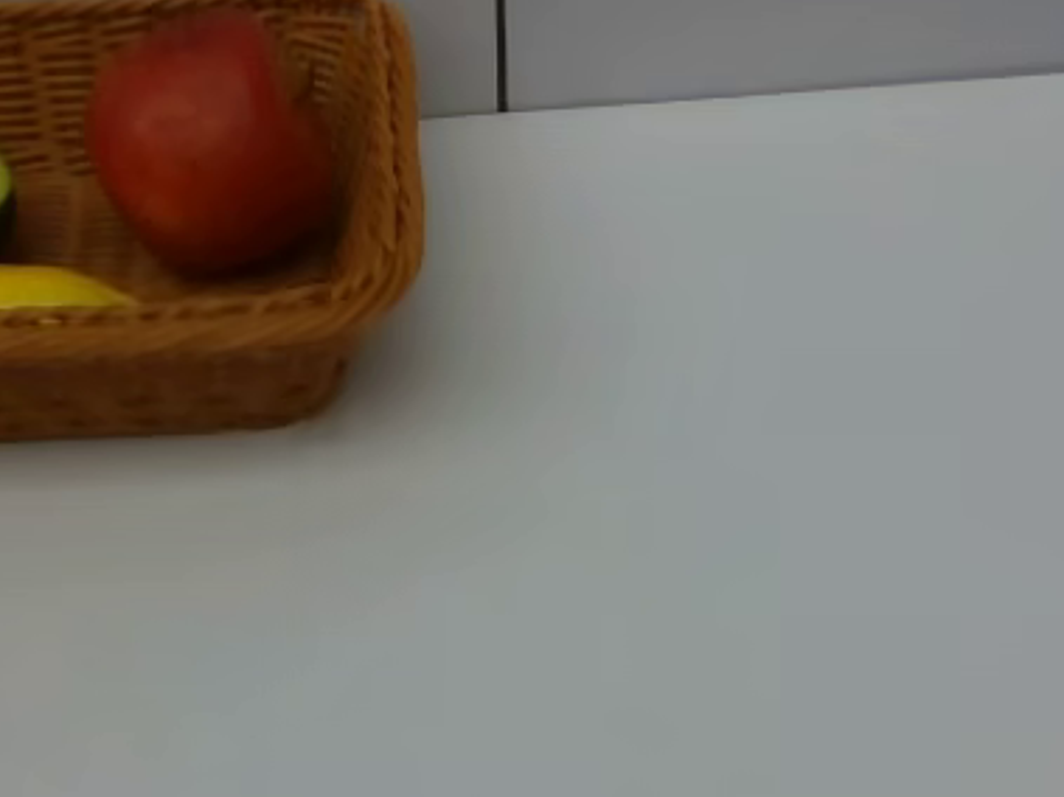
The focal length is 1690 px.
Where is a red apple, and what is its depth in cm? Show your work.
Position in the image: (206, 141)
Endpoints: (146, 37), (271, 257)
Size in pixels = √((271 − 146)² + (257 − 37)²) = 253 px
Physical size ≈ 7.9 cm
Depth = focal length × physical size / size in pixels = 1690 × 7.9 / 253 = 52.8 cm
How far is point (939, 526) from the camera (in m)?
0.501
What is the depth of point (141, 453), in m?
0.541
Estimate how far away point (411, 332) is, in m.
0.576
